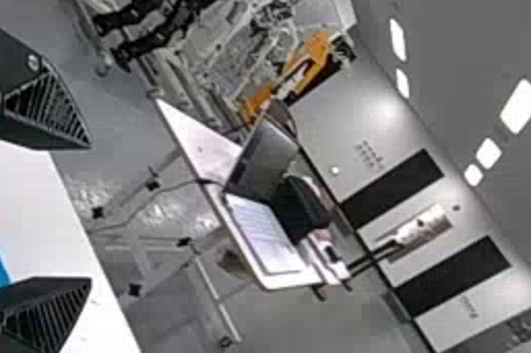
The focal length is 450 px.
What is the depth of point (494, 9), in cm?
390.3
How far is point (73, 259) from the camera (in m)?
0.443
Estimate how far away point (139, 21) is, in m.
3.196
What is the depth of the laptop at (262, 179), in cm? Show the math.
True size ≈ 39.2 cm
Edge pixels: (259, 118), (267, 271)
Apparent size = sqrt((267 - 259)^2 + (271 - 118)^2) = 153 px
Distance = focal length * true size / apparent size = 450 * 39.2 / 153 = 115.3 cm
